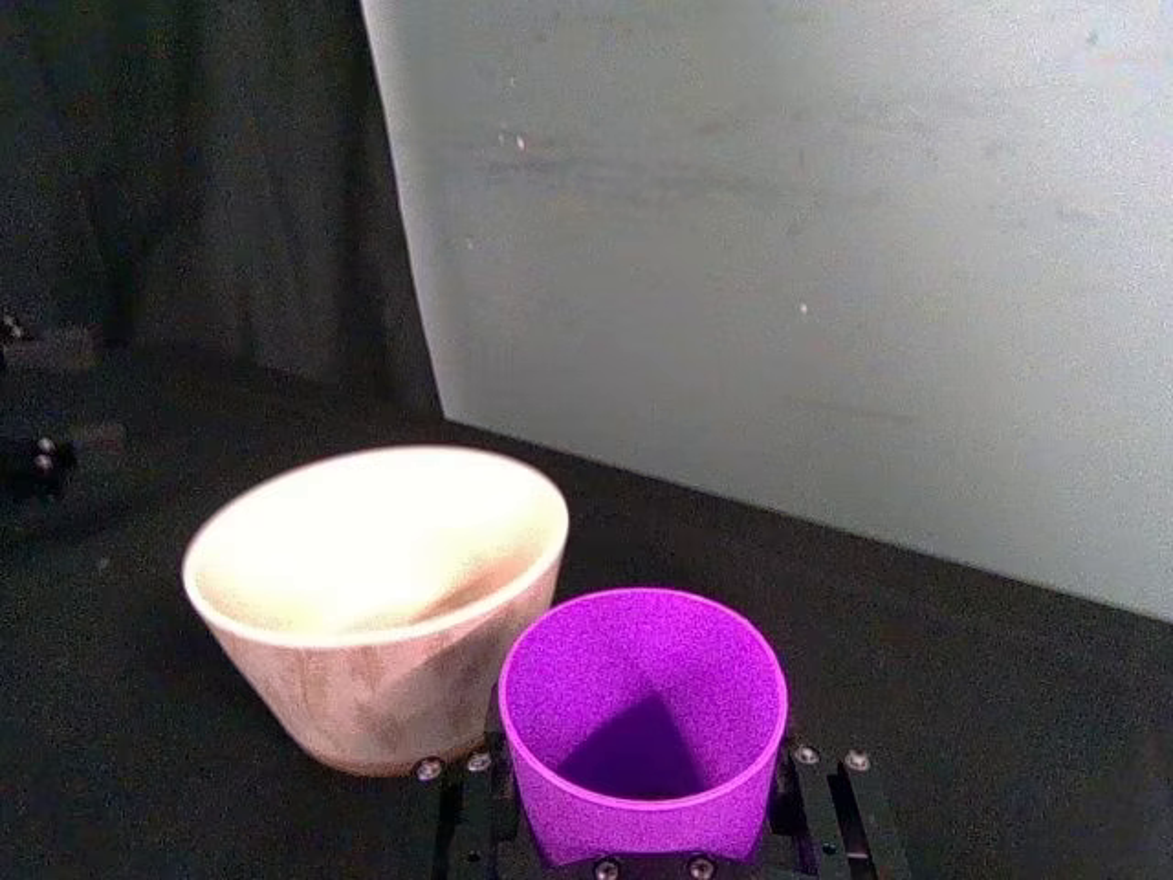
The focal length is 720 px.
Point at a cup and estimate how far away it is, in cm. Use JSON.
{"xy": [642, 725], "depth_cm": 16.1}
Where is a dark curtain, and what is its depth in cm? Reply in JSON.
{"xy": [186, 184], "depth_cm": 77.6}
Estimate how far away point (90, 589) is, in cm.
36.5
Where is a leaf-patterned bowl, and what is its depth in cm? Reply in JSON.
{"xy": [350, 697], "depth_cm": 21.8}
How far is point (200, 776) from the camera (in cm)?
26.2
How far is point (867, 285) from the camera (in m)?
0.627
